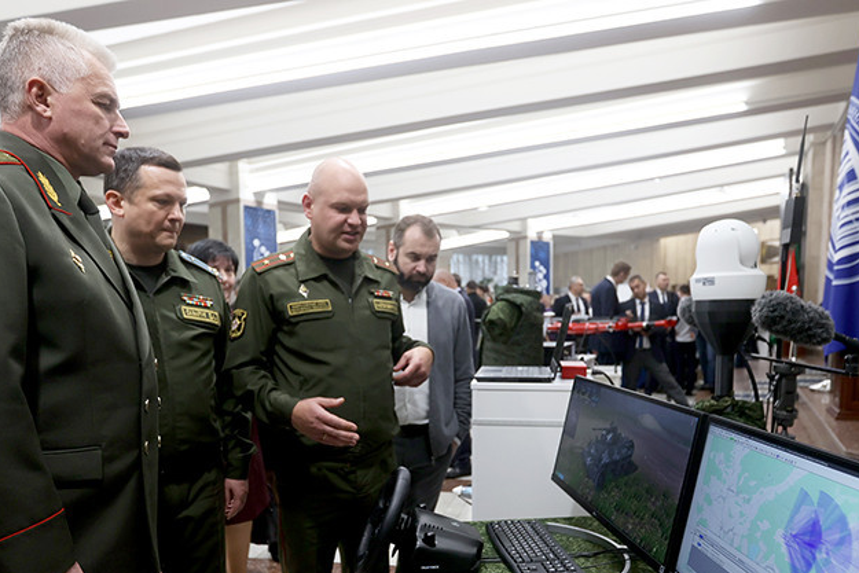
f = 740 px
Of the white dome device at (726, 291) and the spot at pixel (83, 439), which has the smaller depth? the spot at pixel (83, 439)
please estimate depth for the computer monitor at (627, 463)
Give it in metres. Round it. 1.51 m
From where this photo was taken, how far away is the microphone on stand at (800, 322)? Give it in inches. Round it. 58 in
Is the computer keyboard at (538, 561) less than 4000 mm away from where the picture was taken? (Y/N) Y
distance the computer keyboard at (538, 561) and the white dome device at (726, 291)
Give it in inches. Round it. 28 in
